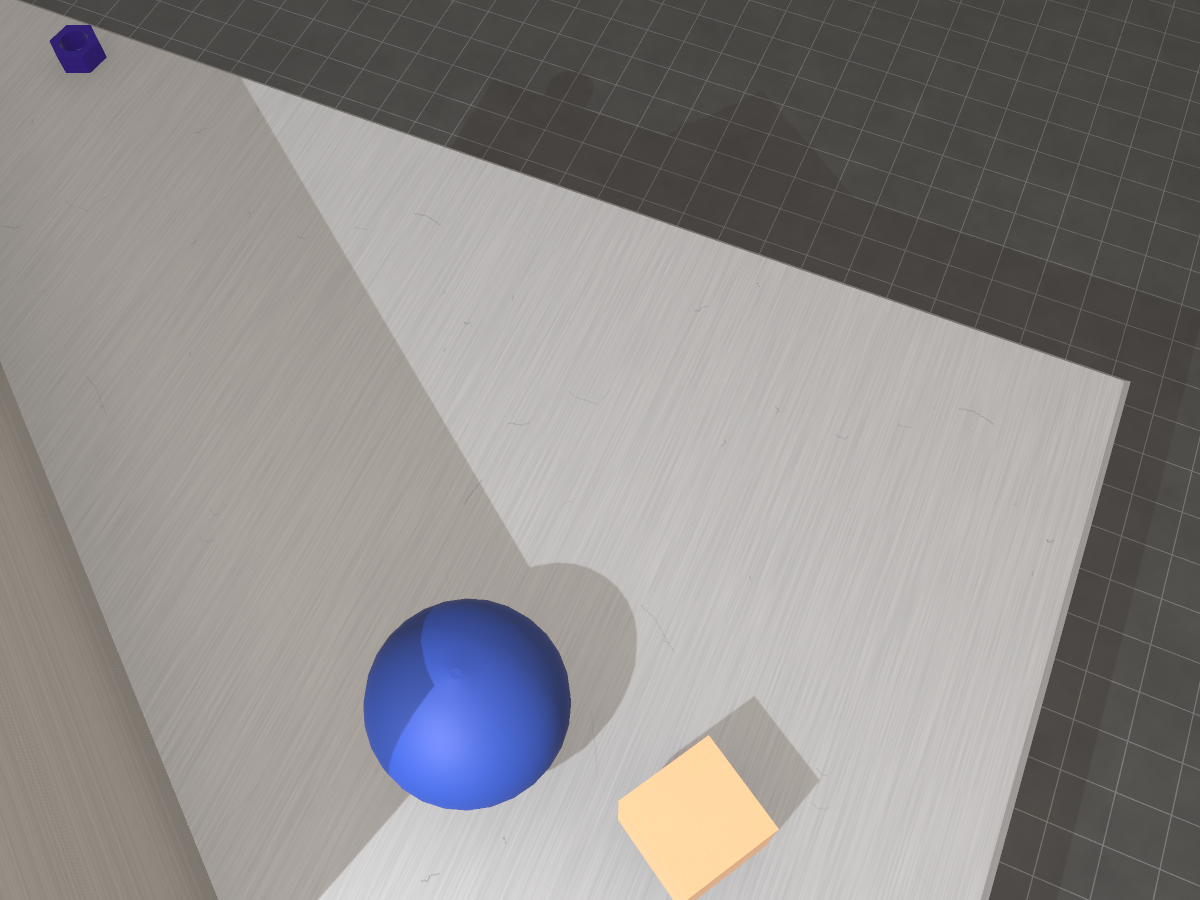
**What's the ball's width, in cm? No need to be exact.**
about 4 centimeters

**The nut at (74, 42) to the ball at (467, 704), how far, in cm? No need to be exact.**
about 25 centimeters

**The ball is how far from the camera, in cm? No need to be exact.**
about 22 centimeters

